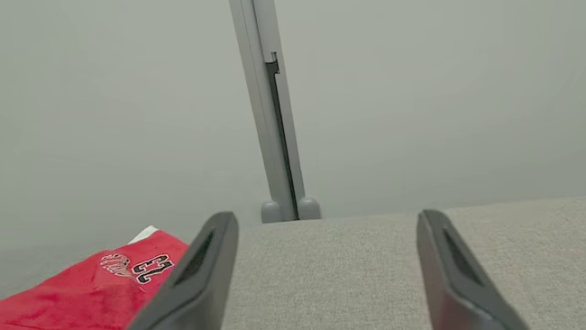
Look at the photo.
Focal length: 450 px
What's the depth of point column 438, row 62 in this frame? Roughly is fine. The camera is 68cm from point column 438, row 62.
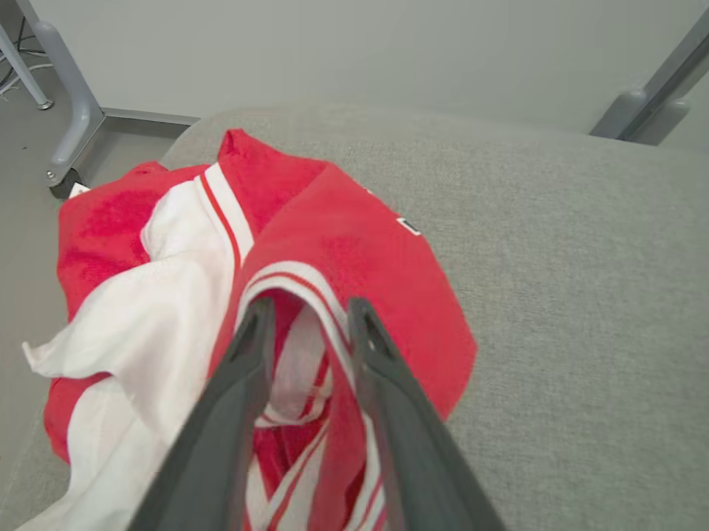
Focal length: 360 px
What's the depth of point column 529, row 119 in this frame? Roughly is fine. The camera is 63cm from point column 529, row 119.
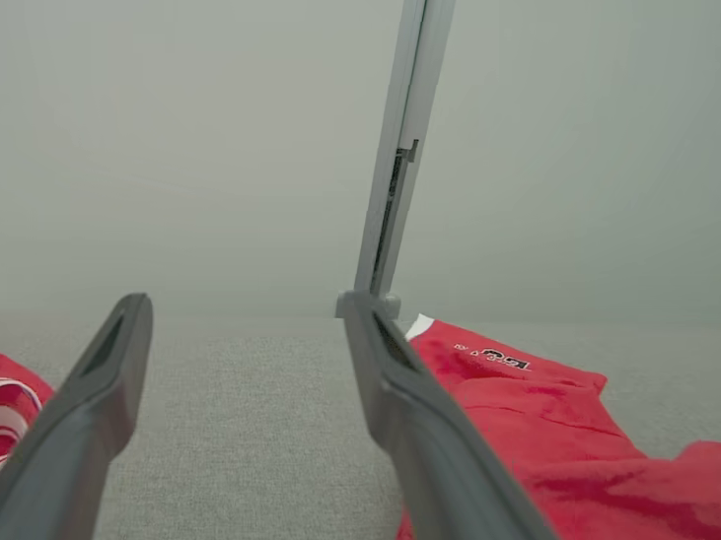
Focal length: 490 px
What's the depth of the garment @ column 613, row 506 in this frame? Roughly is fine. The camera is 27cm from the garment @ column 613, row 506.
